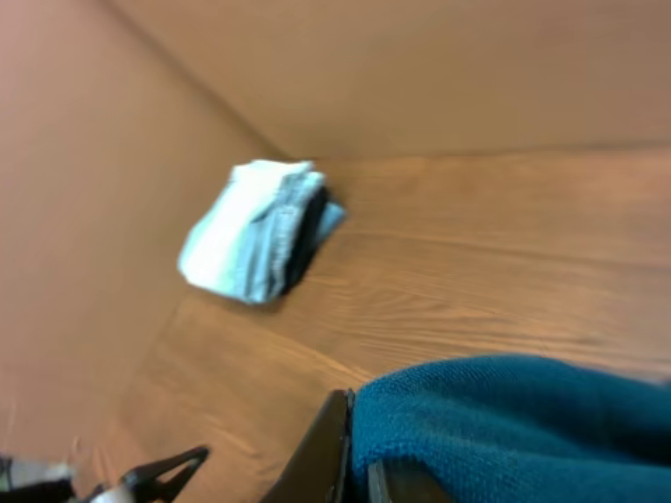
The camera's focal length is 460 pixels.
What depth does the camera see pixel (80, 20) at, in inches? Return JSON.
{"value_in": 32.5}
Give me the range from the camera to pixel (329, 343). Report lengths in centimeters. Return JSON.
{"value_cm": 68.1}
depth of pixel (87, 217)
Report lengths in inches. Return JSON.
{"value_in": 34.9}
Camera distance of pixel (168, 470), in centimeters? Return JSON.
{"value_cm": 48.6}
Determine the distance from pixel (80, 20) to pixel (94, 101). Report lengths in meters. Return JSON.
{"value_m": 0.139}
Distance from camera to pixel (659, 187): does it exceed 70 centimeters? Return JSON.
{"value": false}
